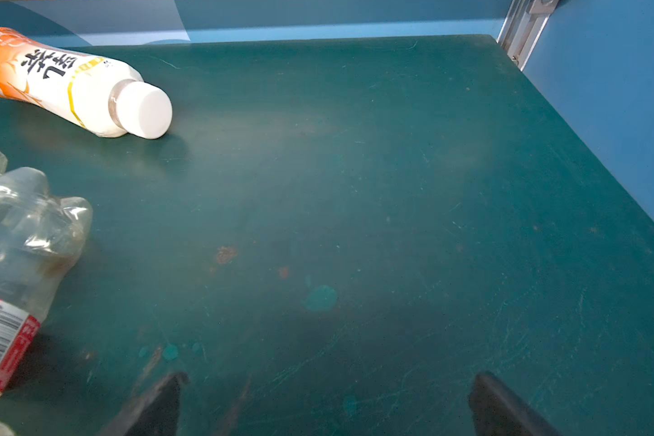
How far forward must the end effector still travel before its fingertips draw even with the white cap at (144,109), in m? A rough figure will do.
0.19 m
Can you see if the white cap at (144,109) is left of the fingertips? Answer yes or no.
yes
